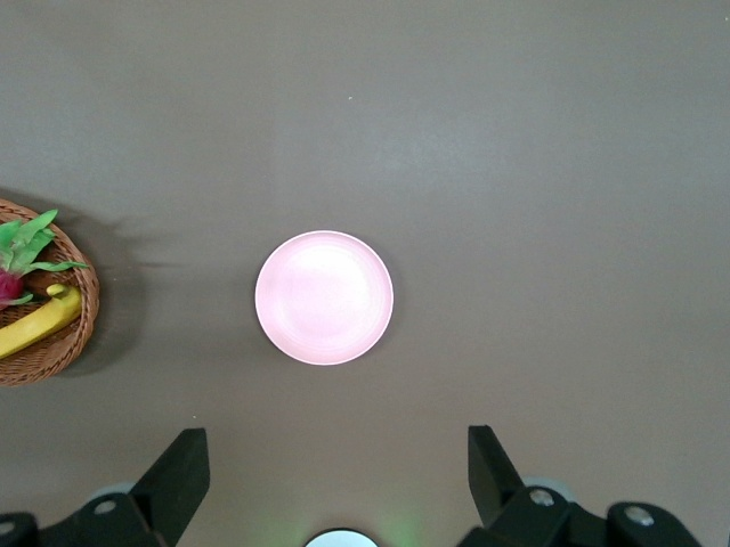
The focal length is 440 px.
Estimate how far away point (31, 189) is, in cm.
61.1
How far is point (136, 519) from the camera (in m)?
0.099
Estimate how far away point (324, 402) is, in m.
0.681
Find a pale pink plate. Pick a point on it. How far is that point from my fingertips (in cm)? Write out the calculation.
Where the fingertips would meet: pixel (338, 435), depth ≈ 16.4 cm
Pale pink plate: pixel (323, 285), depth ≈ 64.8 cm
Ahead = object depth − fingertip depth = 64.8 − 16.4 = 48.4 cm
Right of the fingertips ≈ -5.4 cm
Down from the fingertips ≈ -4.5 cm
Distance = √(ahead² + right² + down²) = √(48.4² + (-5.4)² + (-4.5)²) = 48.9 cm
